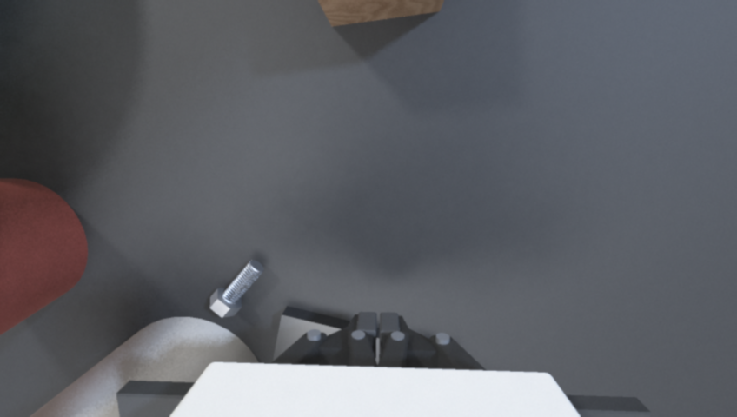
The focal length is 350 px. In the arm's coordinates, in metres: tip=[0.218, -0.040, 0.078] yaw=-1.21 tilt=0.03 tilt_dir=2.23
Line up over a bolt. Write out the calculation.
Bolt: at (231, 295)
Going straight down, the gripper lands at: (380, 291)
Offset right in the image ≈ -0.070 m
Offset up in the image ≈ 0.000 m
Image right, in the arm's axes = (cos(yaw), sin(yaw)) = (cos(-1.21), sin(-1.21)) = (0.353, -0.936)
Image up, in the arm's axes = (-sin(yaw), cos(yaw)) = (0.936, 0.353)
Move = offset right × image right + offset up × image up = -0.070 × (0.353, -0.936) + 0.000 × (0.936, 0.353) = (-0.025, 0.066) m
Target = tip + move = (0.218, -0.040) + (-0.025, 0.066) = (0.193, 0.026) m
Distance to move = √((-0.025)² + 0.066²) = 0.071 m
Lined up before moving (within 0.02 m)? 0.071 ≥ 0.02, so no
